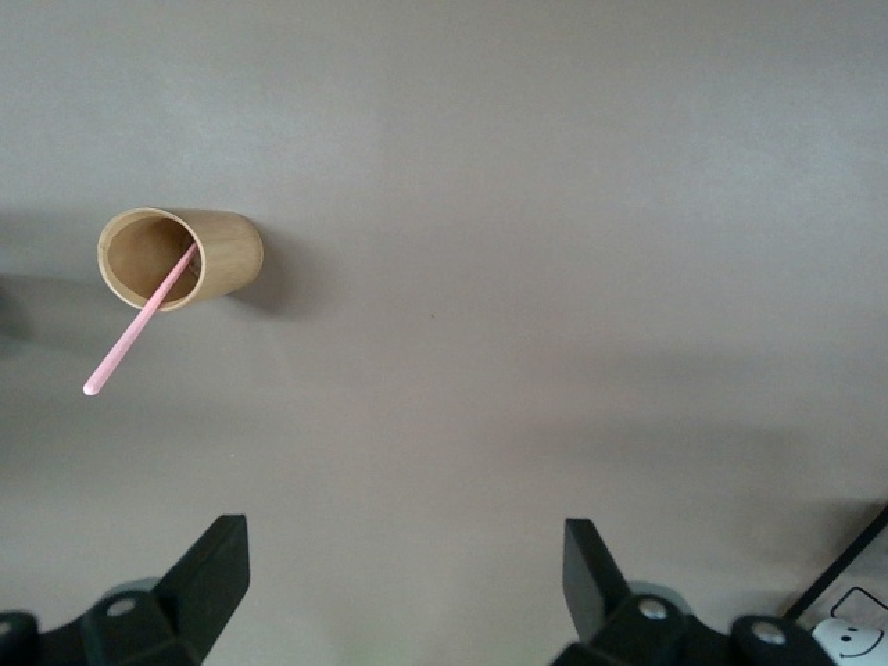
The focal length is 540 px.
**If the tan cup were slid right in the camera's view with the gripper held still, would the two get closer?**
Yes.

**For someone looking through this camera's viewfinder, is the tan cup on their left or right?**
Left.

